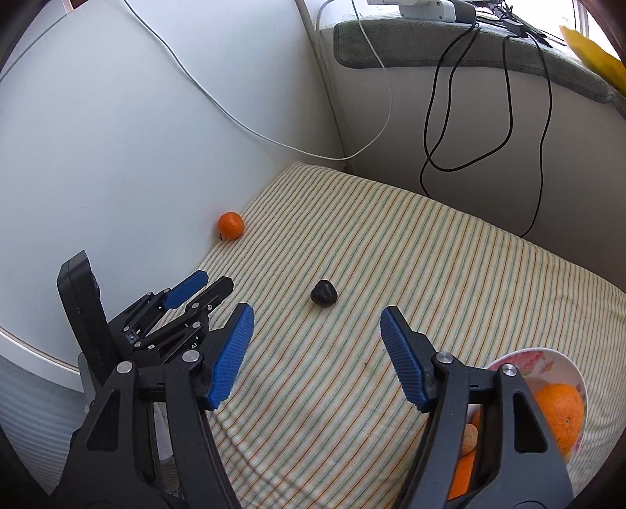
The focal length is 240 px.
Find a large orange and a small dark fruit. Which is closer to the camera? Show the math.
Large orange: at (231, 223), depth ≈ 30.4 cm
Small dark fruit: at (324, 296), depth ≈ 22.0 cm
Compare the depths: 22.0 < 30.4
Closer to the camera: small dark fruit
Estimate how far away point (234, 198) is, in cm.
33.3
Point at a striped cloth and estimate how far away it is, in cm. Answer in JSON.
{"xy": [318, 425], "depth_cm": 16.6}
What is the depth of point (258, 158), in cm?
33.5
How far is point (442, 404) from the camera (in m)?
0.049
